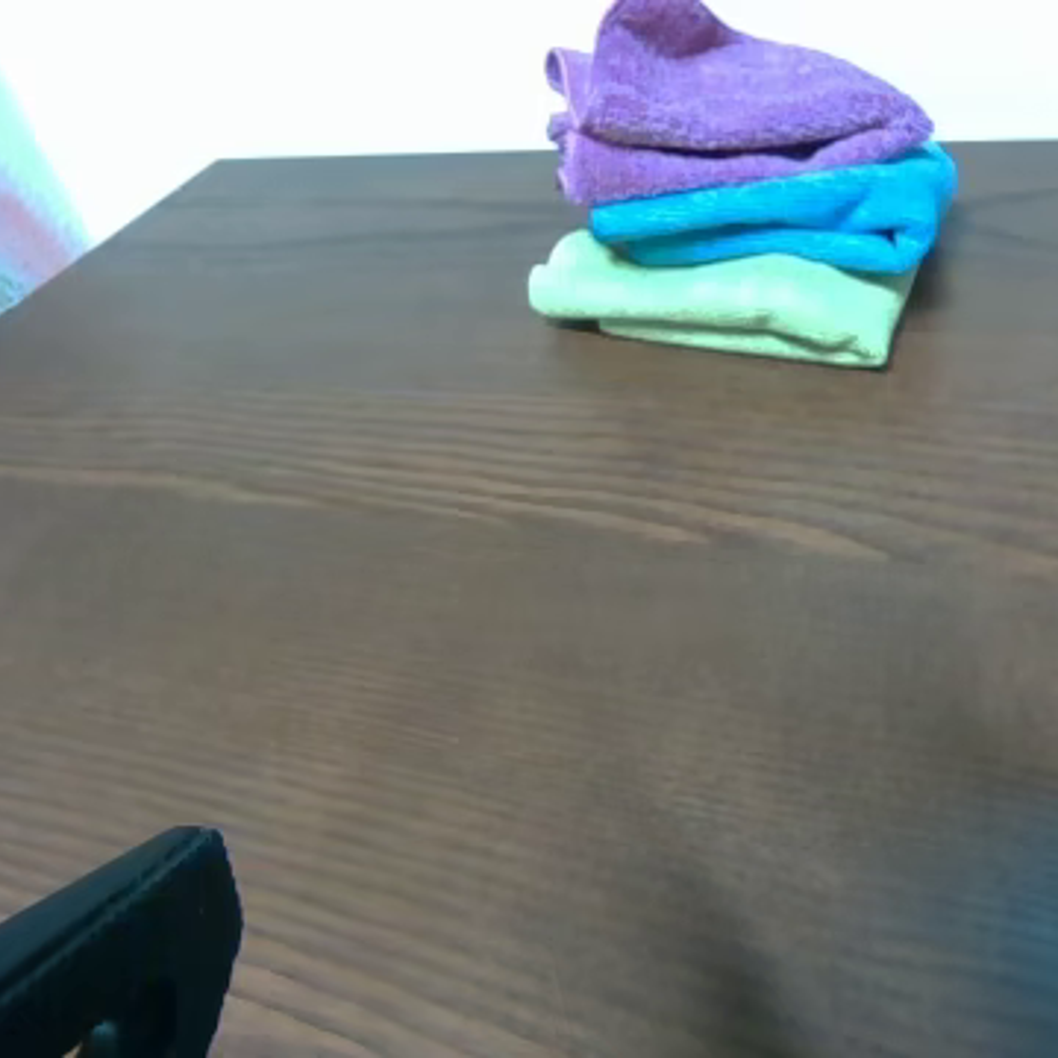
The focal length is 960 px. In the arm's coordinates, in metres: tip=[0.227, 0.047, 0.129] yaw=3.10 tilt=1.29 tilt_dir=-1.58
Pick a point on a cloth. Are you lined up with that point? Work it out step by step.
Cloth: pixel (774, 307)
Where the gripper would land if it went straight down: below the picture
Error right in the picture ≈ 0.037 m
Error up in the picture ≈ 0.297 m
Picture right, in the arm's axes = (cos(yaw), sin(yaw)) = (cos(3.10), sin(3.10)) = (-0.999, 0.042)
Picture up, in the arm's axes = (-sin(yaw), cos(yaw)) = (-0.042, -0.999)
Move = error right · picture right + error up · picture up = 0.037 · (-0.999, 0.042) + 0.297 · (-0.042, -0.999) = (-0.049, -0.295) m
Target = tip + move = (0.227, 0.047) + (-0.049, -0.295) = (0.178, -0.248) m
Distance to move = √((-0.049)² + (-0.295)²) = 0.299 m
Lined up (within 0.02 m)? 0.299 ≥ 0.02, so no
